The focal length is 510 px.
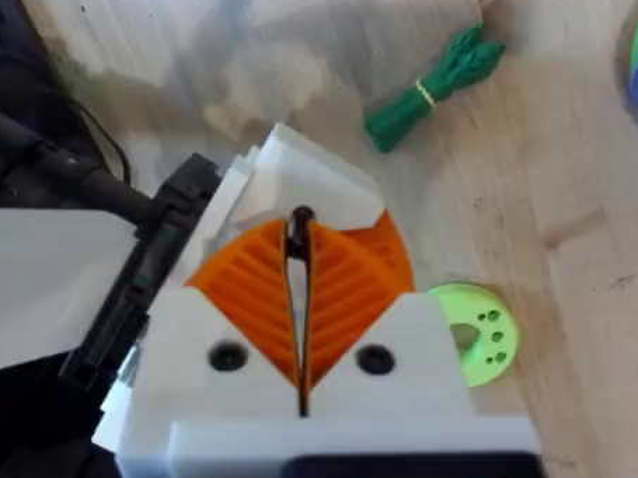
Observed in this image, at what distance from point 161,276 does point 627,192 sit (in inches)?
13.17

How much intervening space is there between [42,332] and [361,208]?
0.125m

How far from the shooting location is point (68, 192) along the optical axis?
0.203m

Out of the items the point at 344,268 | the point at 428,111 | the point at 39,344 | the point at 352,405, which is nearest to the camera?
the point at 352,405

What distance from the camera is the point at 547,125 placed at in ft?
1.179

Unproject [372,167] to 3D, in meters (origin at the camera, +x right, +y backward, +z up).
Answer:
(0.038, -0.375, 0.052)

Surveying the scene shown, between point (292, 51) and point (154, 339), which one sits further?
point (292, 51)

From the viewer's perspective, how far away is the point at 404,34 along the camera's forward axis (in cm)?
34.2

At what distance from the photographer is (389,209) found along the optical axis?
385mm

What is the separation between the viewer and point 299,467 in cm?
9.0

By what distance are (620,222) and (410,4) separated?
216mm

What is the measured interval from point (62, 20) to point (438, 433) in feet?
1.221

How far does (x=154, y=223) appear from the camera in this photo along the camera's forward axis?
0.632 ft

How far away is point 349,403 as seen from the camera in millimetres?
106

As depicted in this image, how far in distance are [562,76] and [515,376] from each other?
23.6 cm

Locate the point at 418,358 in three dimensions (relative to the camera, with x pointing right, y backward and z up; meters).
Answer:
(0.022, -0.118, -0.027)

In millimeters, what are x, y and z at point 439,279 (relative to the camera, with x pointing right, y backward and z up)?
(93, -404, -31)

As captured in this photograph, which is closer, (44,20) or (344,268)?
(344,268)

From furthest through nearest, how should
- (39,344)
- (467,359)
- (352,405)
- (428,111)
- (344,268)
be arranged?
(467,359) → (428,111) → (39,344) → (344,268) → (352,405)

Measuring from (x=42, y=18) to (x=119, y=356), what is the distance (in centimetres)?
26.7

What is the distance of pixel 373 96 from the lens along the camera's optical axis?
0.356 metres

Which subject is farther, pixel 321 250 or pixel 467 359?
pixel 467 359

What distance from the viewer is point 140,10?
0.342 m
